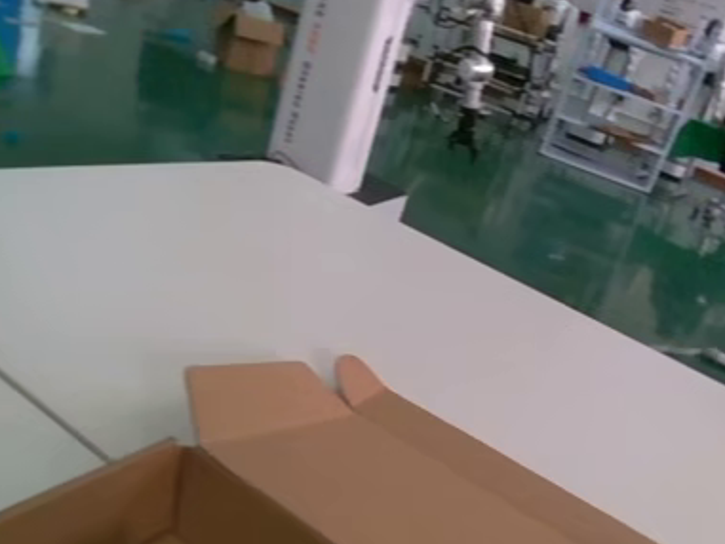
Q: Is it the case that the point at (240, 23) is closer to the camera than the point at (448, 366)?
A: nope
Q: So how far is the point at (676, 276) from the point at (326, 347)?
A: roughly 3.97 m
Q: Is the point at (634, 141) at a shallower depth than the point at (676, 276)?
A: nope
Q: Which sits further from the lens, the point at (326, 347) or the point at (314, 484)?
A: the point at (326, 347)
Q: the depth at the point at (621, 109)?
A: roughly 5.99 m
